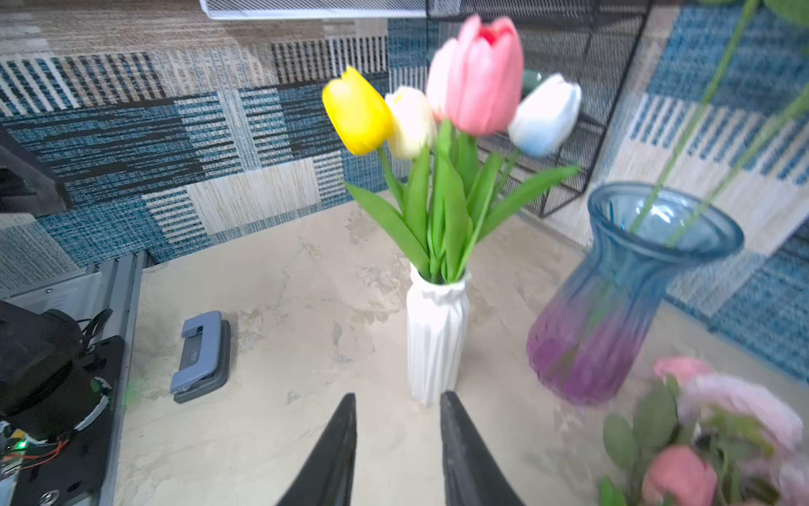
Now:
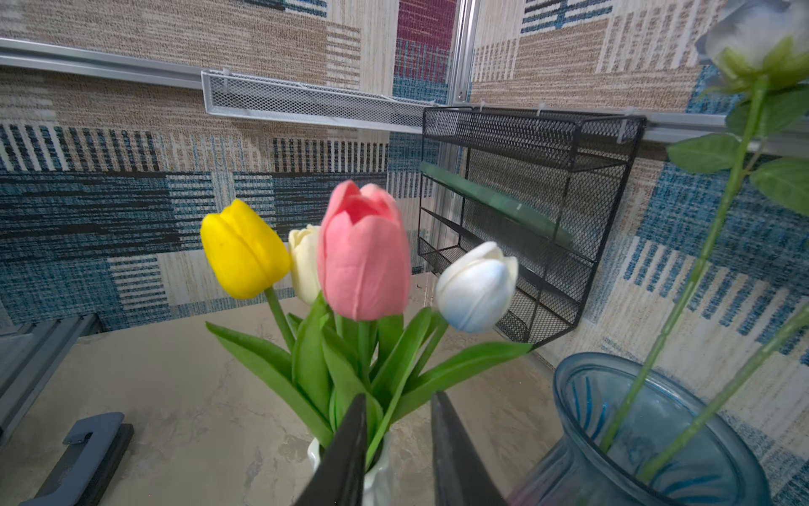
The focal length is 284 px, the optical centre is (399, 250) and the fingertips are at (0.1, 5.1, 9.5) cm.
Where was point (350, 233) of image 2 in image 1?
[491, 52]
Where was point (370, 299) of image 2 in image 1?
[498, 109]
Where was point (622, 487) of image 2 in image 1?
[644, 253]
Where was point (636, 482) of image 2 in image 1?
[655, 248]
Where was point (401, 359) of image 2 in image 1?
[483, 186]
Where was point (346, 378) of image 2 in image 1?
[458, 194]
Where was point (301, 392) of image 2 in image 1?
[408, 228]
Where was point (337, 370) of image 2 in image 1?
[453, 187]
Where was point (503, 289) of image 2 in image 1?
[570, 110]
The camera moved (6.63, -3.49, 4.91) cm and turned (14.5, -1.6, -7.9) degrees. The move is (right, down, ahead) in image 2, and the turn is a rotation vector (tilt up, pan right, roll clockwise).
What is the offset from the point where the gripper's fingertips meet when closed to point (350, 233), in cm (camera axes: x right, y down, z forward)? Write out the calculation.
In image 1: (491, 52)
Lens distortion: small
Without the rotation = (491, 52) rotated by (-14.5, 1.6, 7.9) degrees = (507, 156)
Disparity in x = 507 - 350 = 157 px
Pixels from centre = 507 - 399 = 108 px
Depth = (focal length * move right - pixels from centre * move ahead) / disparity = (284 * 6.63 - 108 * 4.91) / 157 = (1882.92 - 530.28) / 157 = 1352.64 / 157 = 8.6 cm
Right of the camera = (x - centre x) * depth / focal length = (350 - 399) * 8.6 / 284 = -1.5 cm
Down from the camera = (y - centre y) * depth / focal length = (233 - 250) * 8.6 / 284 = -0.5 cm
Offset = (right, down, depth) - fingertips = (-1.5, -0.5, 8.6) - (0.1, 5.1, 9.5) = (-1.6, -5.6, -0.9) cm
Between the fingers? no
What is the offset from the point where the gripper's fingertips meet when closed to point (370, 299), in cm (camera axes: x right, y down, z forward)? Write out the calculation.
In image 1: (498, 109)
Lens distortion: small
Without the rotation = (498, 109) rotated by (-14.5, 1.6, 7.9) degrees = (511, 203)
Disparity in x = 511 - 370 = 141 px
Pixels from centre = 511 - 399 = 112 px
Depth = (focal length * move right - pixels from centre * move ahead) / disparity = (284 * 6.63 - 112 * 4.91) / 141 = (1882.92 - 549.92) / 141 = 1333 / 141 = 9.5 cm
Right of the camera = (x - centre x) * depth / focal length = (370 - 399) * 9.5 / 284 = -1.0 cm
Down from the camera = (y - centre y) * depth / focal length = (299 - 250) * 9.5 / 284 = 1.6 cm
Offset = (right, down, depth) - fingertips = (-1.0, 1.6, 9.5) - (0.1, 5.1, 9.5) = (-1.1, -3.5, 0.0) cm
Between the fingers? no
